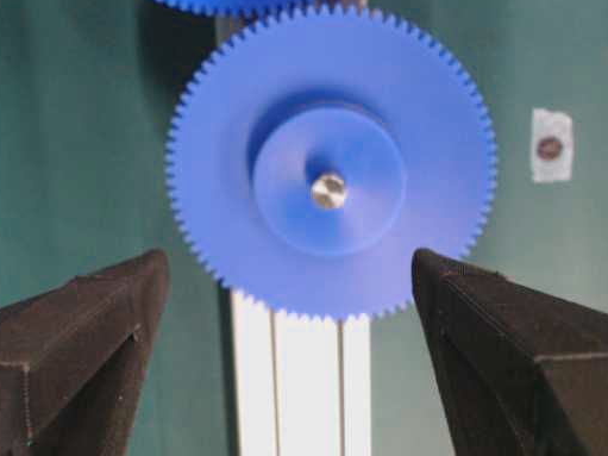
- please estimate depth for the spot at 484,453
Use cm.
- 13 cm
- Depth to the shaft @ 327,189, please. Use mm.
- 267 mm
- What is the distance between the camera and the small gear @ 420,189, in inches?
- 11 in
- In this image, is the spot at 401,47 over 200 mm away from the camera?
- yep
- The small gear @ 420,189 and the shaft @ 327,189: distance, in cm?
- 4 cm
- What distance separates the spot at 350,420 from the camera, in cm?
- 36 cm
